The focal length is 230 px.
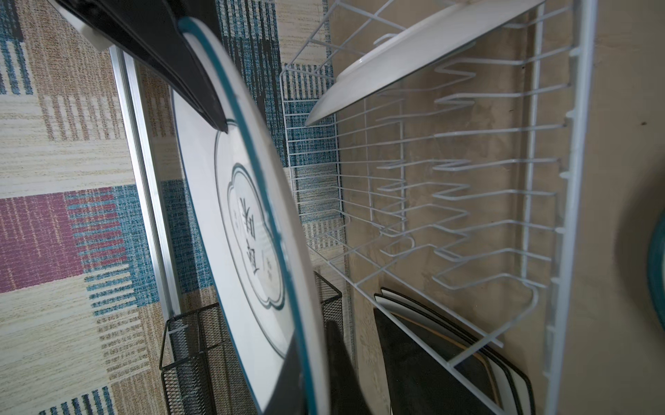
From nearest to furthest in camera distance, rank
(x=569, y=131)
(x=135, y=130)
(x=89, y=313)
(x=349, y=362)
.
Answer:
1. (x=349, y=362)
2. (x=569, y=131)
3. (x=135, y=130)
4. (x=89, y=313)

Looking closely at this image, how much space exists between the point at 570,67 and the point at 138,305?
65.8 cm

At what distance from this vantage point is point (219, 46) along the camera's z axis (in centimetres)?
8.1

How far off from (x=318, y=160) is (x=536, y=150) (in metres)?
0.402

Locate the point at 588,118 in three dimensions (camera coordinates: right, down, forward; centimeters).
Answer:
(20.5, -5.8, 17.6)

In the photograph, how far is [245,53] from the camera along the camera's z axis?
0.478m

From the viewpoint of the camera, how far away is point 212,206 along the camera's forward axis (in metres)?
0.188

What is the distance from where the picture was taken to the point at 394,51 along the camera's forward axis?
0.477 feet

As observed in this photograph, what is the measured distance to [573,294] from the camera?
0.198 metres

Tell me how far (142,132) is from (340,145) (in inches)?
14.40

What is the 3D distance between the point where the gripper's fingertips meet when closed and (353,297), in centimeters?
51.2

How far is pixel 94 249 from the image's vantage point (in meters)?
0.404

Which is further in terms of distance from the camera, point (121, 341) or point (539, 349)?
point (121, 341)

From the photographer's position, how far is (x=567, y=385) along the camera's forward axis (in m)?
0.210

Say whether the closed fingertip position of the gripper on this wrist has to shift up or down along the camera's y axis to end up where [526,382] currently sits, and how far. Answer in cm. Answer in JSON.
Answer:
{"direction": "down", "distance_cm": 10.8}

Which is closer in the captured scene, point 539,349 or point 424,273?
point 539,349

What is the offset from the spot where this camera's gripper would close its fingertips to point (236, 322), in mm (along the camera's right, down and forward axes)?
(-69, 46, 102)

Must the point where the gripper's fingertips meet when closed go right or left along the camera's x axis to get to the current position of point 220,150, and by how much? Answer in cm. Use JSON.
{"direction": "left", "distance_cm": 6.2}

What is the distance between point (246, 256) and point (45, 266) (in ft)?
1.494

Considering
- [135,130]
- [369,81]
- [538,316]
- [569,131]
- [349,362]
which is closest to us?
[349,362]

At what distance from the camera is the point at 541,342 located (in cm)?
22.3

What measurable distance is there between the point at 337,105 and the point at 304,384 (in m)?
0.152

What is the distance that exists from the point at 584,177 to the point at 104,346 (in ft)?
2.281

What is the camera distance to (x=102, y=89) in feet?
1.285

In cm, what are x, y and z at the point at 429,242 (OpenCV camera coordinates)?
(15.7, 5.5, 33.0)

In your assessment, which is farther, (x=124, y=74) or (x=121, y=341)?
(x=121, y=341)

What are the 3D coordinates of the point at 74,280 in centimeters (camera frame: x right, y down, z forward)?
(-41.7, 12.9, 39.5)
